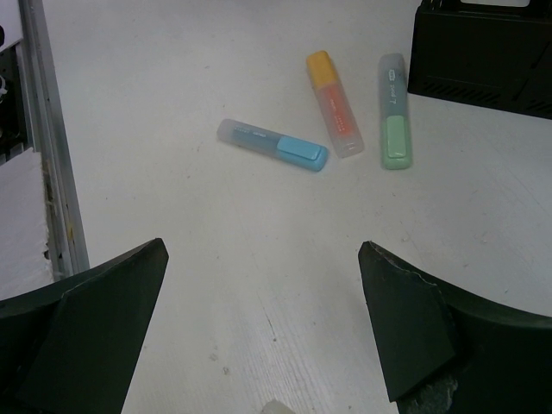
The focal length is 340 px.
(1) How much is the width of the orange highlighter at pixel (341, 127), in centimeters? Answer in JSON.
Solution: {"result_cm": 2.5}
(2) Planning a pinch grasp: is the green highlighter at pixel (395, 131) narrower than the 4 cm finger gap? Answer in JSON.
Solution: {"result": true}
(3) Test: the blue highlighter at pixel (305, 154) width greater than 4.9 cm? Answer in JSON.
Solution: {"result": false}
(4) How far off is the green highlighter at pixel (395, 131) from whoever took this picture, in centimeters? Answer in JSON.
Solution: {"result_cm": 28.9}
